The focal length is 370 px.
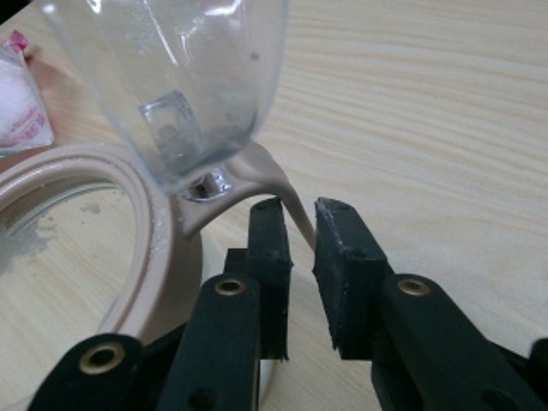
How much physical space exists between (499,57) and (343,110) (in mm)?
89

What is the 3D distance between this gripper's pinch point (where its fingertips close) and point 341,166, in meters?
0.090

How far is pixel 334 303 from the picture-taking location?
7.9 cm

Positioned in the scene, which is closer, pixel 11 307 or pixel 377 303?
pixel 377 303

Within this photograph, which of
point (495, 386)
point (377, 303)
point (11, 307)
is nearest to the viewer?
point (495, 386)

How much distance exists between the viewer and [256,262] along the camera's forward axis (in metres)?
0.075

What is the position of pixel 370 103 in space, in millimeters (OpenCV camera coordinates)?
(55, -58, 212)

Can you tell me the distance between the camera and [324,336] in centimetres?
15.0

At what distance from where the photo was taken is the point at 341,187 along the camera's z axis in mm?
187

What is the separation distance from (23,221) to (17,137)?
0.179 m

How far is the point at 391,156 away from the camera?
0.621ft

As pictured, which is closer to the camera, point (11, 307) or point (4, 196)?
point (4, 196)

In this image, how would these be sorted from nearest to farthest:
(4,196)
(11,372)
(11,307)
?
(4,196), (11,372), (11,307)

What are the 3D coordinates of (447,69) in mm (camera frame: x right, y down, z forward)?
(98, -77, 211)

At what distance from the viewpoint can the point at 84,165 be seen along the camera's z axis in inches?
3.32

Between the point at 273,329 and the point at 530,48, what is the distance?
0.220 m

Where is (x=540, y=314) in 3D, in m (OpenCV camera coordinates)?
(0.096, 0.039, 0.135)

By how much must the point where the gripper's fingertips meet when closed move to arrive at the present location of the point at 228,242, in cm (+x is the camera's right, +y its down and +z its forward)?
(-2.9, 1.2, 7.4)

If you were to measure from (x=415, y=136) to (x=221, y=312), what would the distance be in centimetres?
16.2

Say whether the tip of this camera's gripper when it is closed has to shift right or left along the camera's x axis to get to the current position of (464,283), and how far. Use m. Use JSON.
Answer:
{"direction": "right", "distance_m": 0.069}

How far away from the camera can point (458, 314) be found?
0.063 metres

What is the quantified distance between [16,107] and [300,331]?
0.228 meters

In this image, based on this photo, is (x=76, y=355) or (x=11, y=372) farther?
(x=11, y=372)

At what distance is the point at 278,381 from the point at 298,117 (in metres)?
0.144

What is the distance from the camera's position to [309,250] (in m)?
0.173

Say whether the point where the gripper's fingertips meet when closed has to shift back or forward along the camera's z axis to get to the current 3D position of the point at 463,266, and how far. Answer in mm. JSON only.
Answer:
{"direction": "forward", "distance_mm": 39}

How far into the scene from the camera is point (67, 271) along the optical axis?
203 mm
